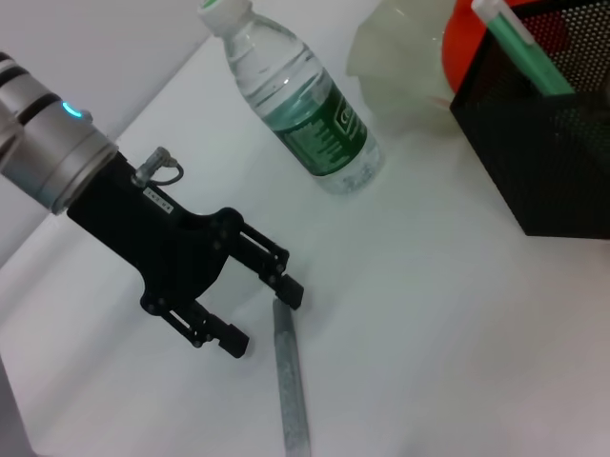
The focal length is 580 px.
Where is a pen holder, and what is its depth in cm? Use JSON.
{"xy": [543, 148], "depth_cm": 27.1}
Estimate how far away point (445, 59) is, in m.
0.42
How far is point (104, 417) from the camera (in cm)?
47.5
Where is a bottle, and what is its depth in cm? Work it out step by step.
Location: (282, 80)
Opposite edges: (256, 113), (322, 66)
Size in pixels = √((322 − 256)² + (113 − 66)²) = 81 px
Actual size ≈ 5.8 cm
Distance = focal length × actual size ÷ size in pixels = 580 × 5.8 ÷ 81 = 41.5 cm
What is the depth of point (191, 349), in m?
0.46
